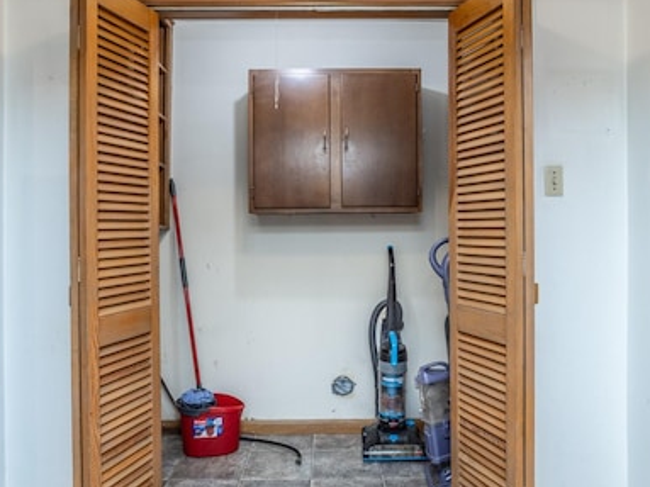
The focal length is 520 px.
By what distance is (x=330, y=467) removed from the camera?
2.66m

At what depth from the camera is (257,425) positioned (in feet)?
10.2

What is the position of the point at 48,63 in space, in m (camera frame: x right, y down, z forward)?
(-1.03, -0.67, 1.96)

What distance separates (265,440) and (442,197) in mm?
1723

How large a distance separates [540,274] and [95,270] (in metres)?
1.57

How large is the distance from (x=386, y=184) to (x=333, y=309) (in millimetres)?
826

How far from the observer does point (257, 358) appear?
10.3ft

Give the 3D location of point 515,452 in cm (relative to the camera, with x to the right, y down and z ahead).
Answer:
(61, 67, 167)

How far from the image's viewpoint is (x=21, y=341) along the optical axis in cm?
199

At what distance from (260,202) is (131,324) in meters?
1.16

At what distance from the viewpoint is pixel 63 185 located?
1.97m

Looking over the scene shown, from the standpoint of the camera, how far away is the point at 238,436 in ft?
9.50

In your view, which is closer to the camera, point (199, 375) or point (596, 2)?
point (596, 2)

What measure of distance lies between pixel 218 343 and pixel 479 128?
2.03 m

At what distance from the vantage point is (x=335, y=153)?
2.81 m

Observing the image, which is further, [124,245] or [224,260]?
[224,260]

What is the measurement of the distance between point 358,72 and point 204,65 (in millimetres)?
954

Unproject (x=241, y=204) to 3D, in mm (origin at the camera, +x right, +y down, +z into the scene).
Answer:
(-494, -235, 3120)

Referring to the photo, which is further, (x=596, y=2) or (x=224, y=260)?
(x=224, y=260)

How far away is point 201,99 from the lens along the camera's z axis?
310 centimetres

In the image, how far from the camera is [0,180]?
1.96 meters
